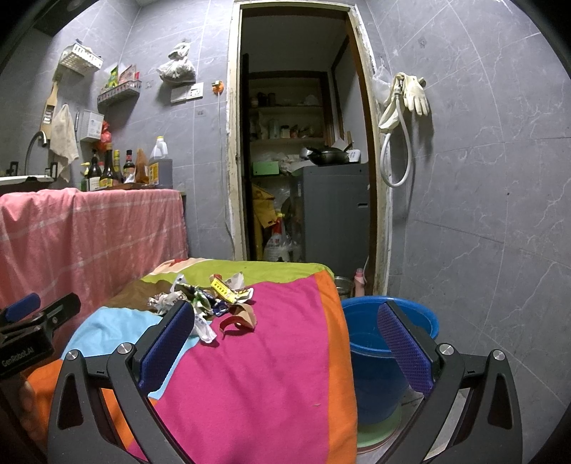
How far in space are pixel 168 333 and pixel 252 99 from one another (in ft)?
7.982

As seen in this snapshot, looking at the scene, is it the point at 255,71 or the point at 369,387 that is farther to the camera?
the point at 255,71

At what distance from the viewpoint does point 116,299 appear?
0.340 meters

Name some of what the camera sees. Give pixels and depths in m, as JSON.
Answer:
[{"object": "blue bucket", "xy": [370, 330], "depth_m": 0.541}]

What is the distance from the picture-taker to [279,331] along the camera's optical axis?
11.44 inches

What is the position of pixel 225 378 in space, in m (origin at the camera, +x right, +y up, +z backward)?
(-0.063, -0.154, -0.197)

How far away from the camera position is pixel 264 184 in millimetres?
2056

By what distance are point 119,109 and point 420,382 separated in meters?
1.408

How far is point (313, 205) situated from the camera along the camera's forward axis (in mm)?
1303

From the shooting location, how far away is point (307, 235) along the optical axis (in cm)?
133.3

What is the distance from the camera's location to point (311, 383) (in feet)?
0.690

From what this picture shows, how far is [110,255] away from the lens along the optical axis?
40.2 centimetres

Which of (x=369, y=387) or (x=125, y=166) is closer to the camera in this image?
(x=369, y=387)

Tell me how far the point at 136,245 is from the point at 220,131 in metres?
0.624

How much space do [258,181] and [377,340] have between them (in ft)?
5.930

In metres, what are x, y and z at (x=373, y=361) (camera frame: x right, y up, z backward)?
(0.158, -0.218, -0.318)

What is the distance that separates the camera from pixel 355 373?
13.56 inches

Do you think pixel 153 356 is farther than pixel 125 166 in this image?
No
